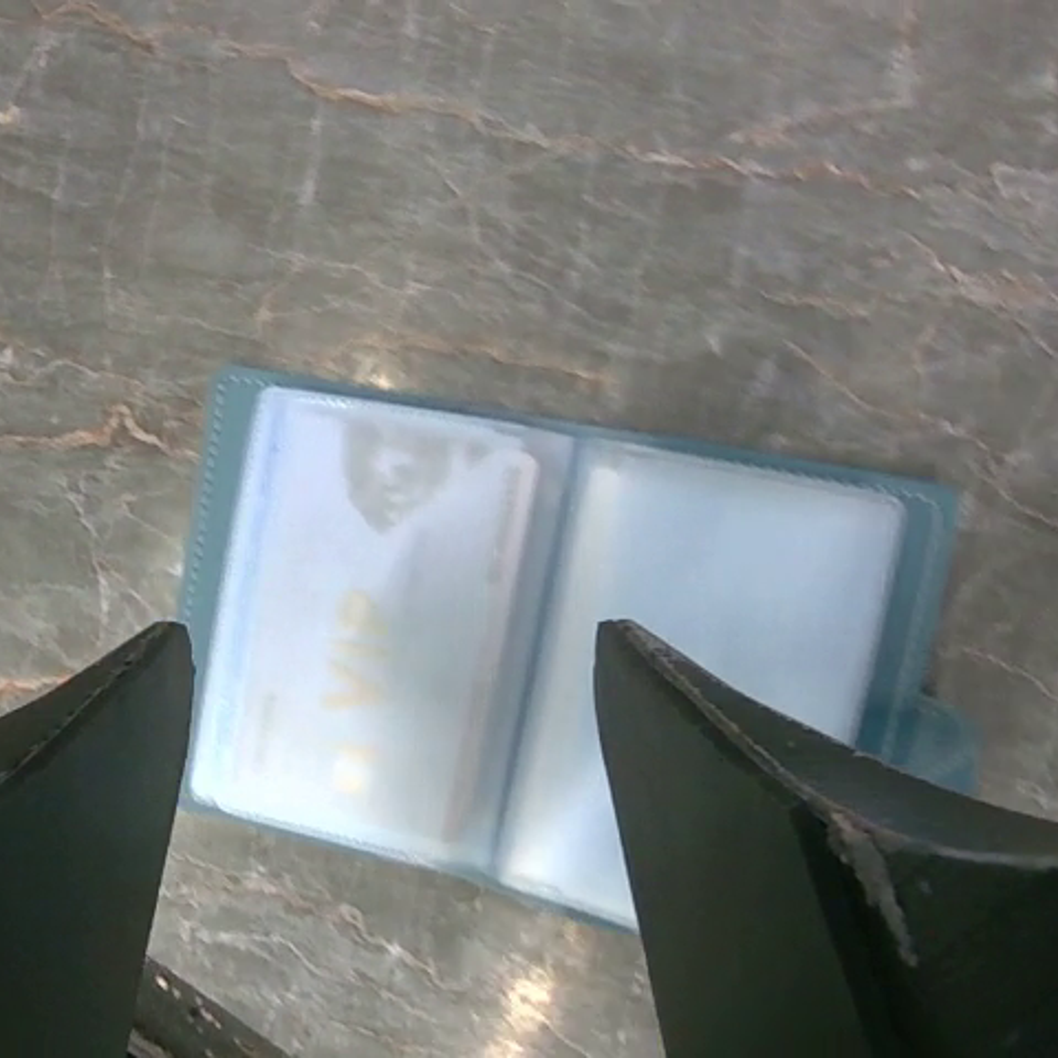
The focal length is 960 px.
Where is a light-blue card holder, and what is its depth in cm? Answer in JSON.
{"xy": [704, 596], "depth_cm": 18.6}
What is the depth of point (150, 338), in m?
0.226
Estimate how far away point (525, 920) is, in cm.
21.3
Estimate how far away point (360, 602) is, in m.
0.206
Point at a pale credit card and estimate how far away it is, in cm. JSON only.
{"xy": [351, 662], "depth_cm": 20.7}
